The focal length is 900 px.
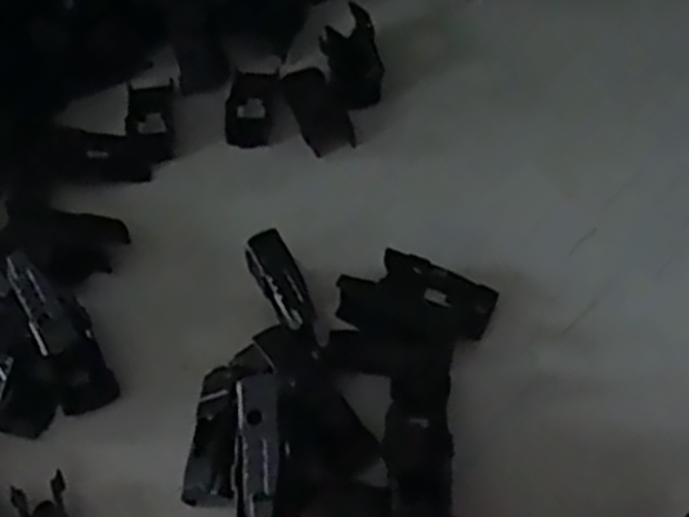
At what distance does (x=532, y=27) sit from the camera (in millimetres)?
511

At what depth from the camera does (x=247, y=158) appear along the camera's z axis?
456 mm

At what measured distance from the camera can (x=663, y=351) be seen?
0.388 meters

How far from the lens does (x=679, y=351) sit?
386 millimetres

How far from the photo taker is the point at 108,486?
349mm

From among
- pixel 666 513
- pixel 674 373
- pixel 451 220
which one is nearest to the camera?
pixel 666 513

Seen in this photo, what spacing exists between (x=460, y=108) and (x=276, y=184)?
0.105 meters

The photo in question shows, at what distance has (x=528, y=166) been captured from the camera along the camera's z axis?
1.448 ft

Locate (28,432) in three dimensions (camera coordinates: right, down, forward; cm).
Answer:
(-12.7, 7.0, 36.0)

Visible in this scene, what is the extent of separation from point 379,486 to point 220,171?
0.617 feet

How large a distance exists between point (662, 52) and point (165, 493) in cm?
34.1

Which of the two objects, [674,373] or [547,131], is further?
[547,131]

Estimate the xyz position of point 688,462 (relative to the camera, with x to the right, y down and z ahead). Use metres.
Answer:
(0.134, 0.080, 0.355)

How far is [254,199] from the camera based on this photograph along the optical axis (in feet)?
1.436

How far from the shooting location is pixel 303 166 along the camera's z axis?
455 mm

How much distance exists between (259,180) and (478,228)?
4.33 inches

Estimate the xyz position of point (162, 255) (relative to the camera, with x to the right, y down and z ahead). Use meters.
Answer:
(-0.084, -0.002, 0.416)

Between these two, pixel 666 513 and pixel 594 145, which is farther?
pixel 594 145

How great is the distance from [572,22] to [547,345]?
21.0 cm

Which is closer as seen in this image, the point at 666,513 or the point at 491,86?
the point at 666,513

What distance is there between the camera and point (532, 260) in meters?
0.410

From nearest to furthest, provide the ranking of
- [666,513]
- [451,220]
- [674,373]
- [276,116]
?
[666,513] < [674,373] < [451,220] < [276,116]

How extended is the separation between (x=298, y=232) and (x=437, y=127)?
0.096 meters
